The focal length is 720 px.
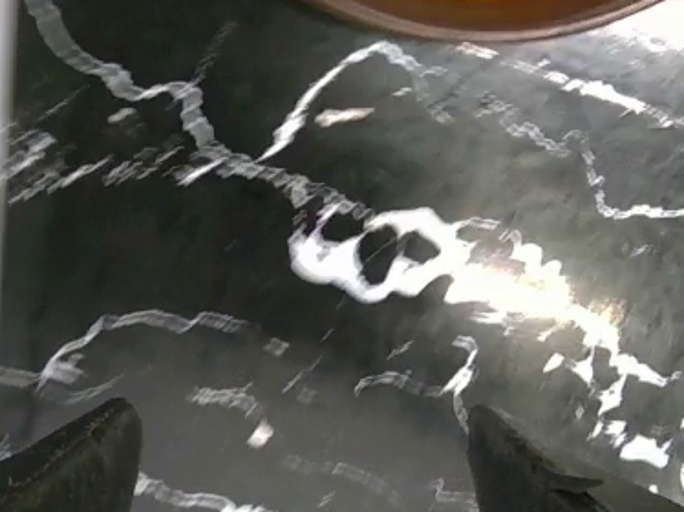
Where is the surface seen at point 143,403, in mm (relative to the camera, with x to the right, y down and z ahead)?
(-55, 41, 194)

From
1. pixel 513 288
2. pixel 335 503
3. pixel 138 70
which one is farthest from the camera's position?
pixel 335 503

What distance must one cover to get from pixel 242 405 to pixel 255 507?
36 millimetres

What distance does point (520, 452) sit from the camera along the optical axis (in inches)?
4.50

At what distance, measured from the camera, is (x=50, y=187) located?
0.568ft

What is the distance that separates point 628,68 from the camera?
0.17 meters

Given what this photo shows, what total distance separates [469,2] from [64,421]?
0.15 metres

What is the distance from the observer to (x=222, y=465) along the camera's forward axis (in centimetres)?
20.2

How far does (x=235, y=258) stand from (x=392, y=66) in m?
0.06

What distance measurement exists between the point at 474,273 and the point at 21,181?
0.377 ft

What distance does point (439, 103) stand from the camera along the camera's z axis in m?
0.17

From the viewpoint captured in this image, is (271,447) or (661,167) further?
(271,447)

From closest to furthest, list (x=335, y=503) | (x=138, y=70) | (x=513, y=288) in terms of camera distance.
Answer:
1. (x=138, y=70)
2. (x=513, y=288)
3. (x=335, y=503)

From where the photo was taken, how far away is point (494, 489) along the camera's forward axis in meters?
0.13

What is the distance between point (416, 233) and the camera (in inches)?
7.10

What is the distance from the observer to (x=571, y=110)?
0.17m

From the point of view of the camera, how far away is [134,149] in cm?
17.1

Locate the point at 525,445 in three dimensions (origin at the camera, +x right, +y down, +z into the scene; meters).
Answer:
(0.030, 0.031, 0.116)

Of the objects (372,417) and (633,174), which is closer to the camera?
(633,174)

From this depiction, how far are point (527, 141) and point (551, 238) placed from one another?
0.03 m

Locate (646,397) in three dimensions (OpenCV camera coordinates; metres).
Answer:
(0.085, 0.040, 0.199)

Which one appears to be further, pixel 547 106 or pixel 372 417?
pixel 372 417

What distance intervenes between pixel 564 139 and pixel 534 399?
71mm
